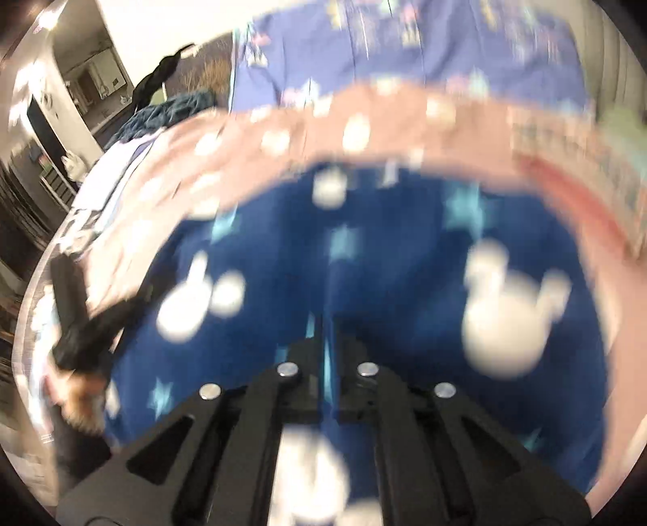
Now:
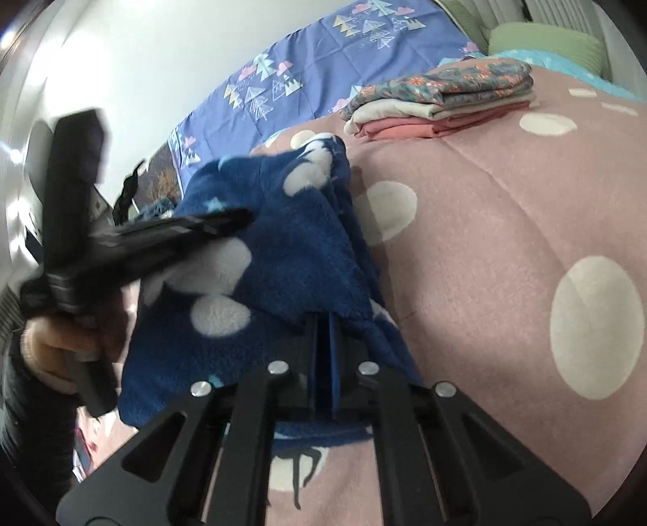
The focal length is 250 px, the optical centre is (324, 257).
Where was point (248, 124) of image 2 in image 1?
[345, 50]
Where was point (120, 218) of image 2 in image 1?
[141, 99]
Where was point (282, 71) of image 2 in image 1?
[409, 20]
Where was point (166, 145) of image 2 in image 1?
[229, 34]
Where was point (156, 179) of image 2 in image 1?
[202, 67]
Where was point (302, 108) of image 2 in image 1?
[414, 64]
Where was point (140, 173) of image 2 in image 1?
[184, 56]
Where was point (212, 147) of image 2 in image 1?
[288, 57]
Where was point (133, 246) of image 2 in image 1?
moved
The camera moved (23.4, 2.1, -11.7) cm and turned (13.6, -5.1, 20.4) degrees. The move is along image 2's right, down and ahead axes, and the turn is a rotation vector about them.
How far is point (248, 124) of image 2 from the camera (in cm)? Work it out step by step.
In image 1: (345, 50)
Lens distortion: too large to triangulate
Estimated depth ≈ 93.0 cm
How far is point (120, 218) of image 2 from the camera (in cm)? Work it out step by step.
In image 1: (141, 99)
Lens distortion: too large to triangulate
Estimated depth ≈ 125.5 cm
